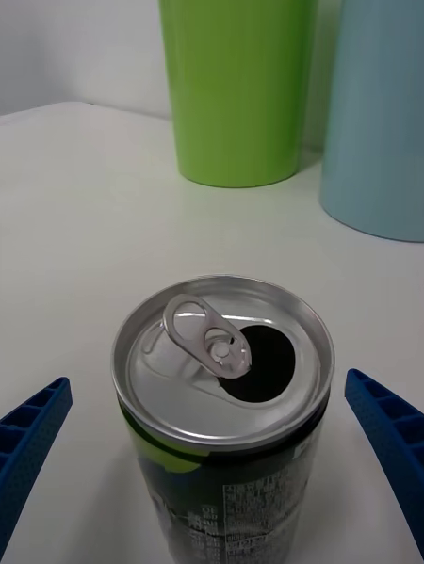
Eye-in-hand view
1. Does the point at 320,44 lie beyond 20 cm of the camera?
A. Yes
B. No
A
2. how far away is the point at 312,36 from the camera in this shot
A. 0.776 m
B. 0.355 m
B
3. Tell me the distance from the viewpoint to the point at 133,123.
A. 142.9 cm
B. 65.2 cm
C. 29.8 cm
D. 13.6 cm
B
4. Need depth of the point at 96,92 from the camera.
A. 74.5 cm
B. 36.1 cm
A
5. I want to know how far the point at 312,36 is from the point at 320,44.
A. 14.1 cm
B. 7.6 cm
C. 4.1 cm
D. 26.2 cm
B
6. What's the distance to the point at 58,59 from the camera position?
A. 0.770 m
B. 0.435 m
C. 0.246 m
A
